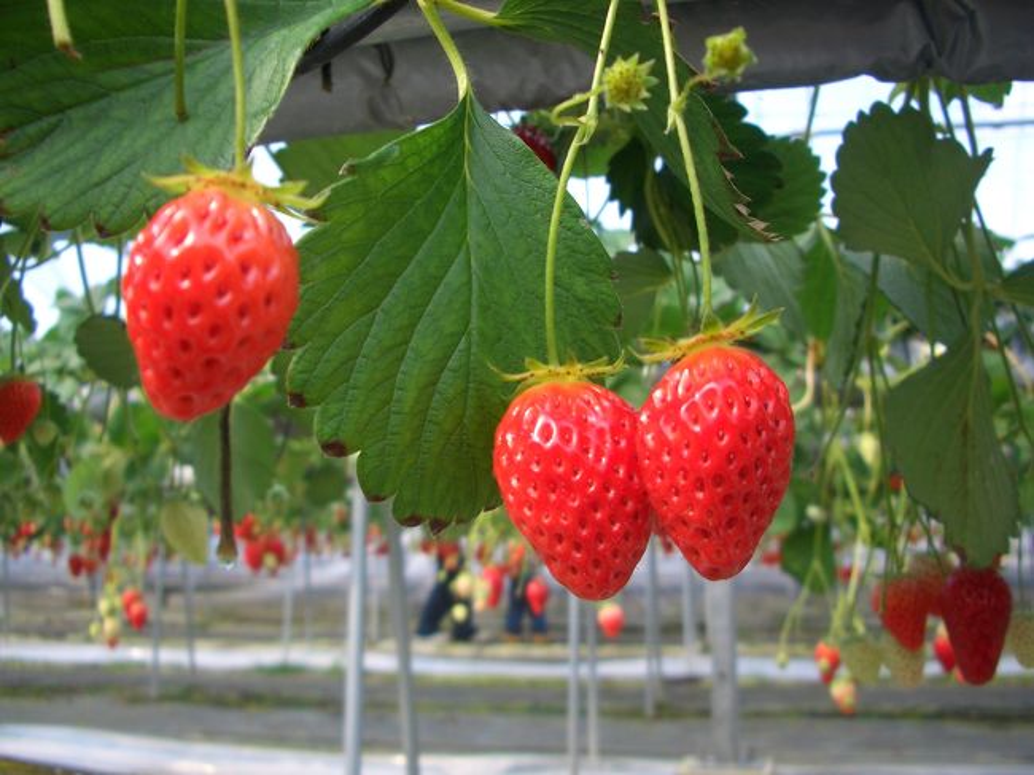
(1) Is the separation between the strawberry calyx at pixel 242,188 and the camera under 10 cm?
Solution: No.
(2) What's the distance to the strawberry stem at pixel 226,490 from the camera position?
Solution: 43.8 cm.
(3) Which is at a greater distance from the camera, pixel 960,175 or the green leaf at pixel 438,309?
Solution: Pixel 960,175.
